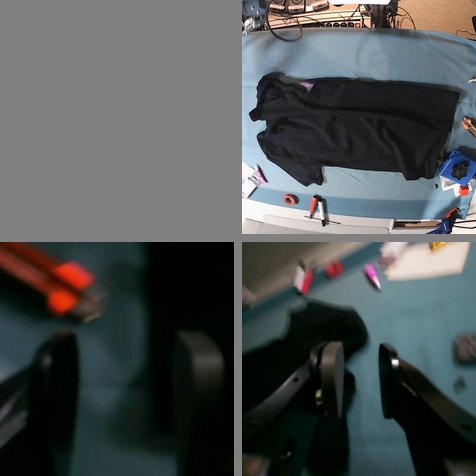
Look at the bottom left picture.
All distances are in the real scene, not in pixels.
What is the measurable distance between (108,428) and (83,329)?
0.070 m

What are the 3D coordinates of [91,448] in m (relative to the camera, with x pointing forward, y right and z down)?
(0.245, -0.016, 0.057)

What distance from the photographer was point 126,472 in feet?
0.787

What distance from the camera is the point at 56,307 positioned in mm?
272

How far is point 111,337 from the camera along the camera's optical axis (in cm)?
27.1

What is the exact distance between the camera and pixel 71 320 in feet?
0.901

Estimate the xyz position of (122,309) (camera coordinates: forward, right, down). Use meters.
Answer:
(0.278, 0.004, -0.034)

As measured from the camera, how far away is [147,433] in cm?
24.8

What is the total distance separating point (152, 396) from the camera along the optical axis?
25.7cm

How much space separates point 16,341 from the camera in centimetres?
27.0

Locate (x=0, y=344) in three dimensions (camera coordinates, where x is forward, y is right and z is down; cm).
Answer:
(26.9, -7.8, -0.9)

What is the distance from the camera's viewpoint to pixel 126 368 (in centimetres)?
26.3

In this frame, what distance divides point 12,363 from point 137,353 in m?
0.084

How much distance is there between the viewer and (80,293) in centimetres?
27.4
